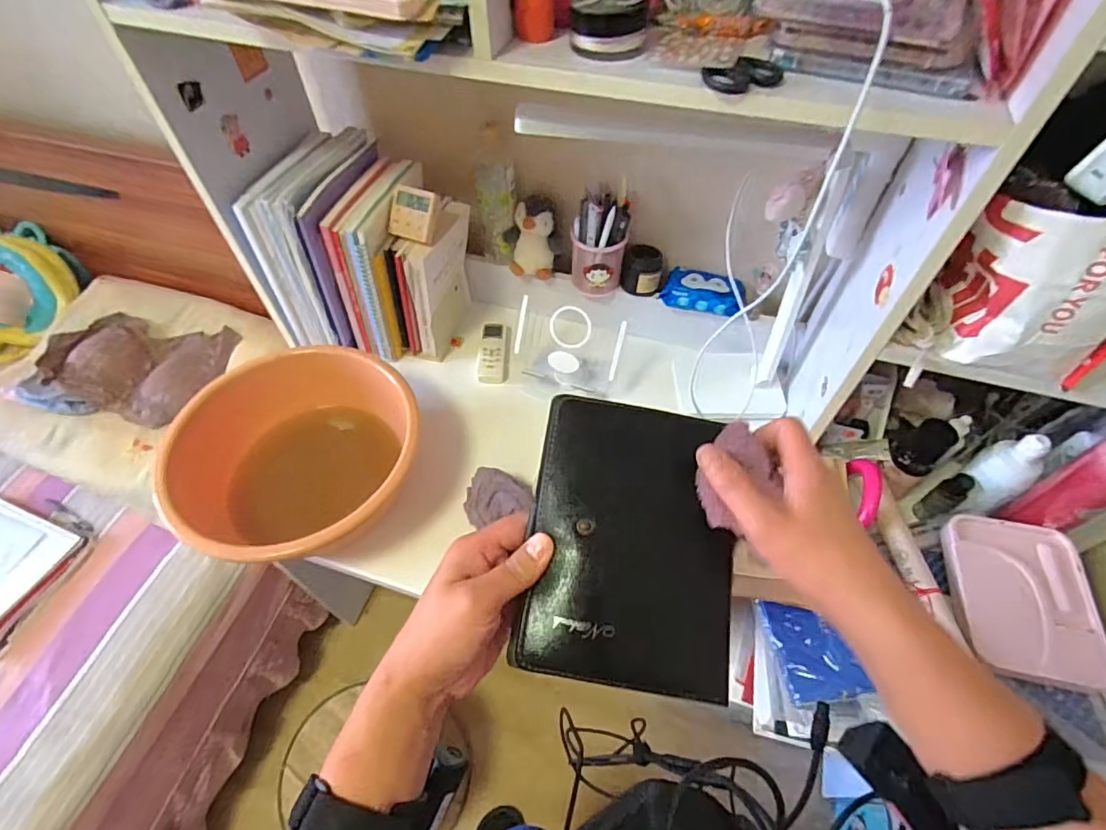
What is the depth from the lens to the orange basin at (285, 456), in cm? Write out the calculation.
Opposite edges: (156, 454), (415, 454)
Physical size parallel to the image plane ~ 34.9 cm
Size in the image = 415 - 156 = 259 px
Focal length ~ 530 px
Distance from the camera = focal length * physical size / size in the image = 530 * 34.9 / 259 = 71.4 cm
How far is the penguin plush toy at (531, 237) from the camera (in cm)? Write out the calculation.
Opposite edges: (533, 193), (543, 280)
Physical size parallel to the image plane ~ 14.2 cm
Size in the image = sqrt((543 - 533)**2 + (280 - 193)**2) = 88 px
Distance from the camera = focal length * physical size / size in the image = 530 * 14.2 / 88 = 85.5 cm
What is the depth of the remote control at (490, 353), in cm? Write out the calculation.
Opposite edges: (493, 322), (491, 384)
Physical size parallel to the image plane ~ 10.4 cm
Size in the image = sqrt((493 - 491)**2 + (384 - 322)**2) = 62 px
Distance from the camera = focal length * physical size / size in the image = 530 * 10.4 / 62 = 88.9 cm
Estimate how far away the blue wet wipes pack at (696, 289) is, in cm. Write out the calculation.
Opposite edges: (662, 286), (746, 299)
Physical size parallel to the image plane ~ 13.1 cm
Size in the image = sqrt((746 - 662)**2 + (299 - 286)**2) = 85 px
Distance from the camera = focal length * physical size / size in the image = 530 * 13.1 / 85 = 81.7 cm
